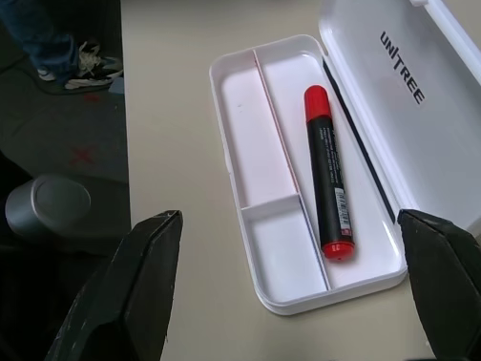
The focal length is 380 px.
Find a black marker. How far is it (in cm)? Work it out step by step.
Position in the image: (326, 184)
Edges: (312, 176), (341, 171)
Size in pixels = √((341 - 312)² + (176 - 171)²) = 29 px
Real size ≈ 1.7 cm
Distance = focal length · real size / size in pixels = 380 · 1.7 / 29 = 22.3 cm
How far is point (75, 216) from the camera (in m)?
0.41
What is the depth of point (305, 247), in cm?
21.7
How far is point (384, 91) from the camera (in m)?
0.22
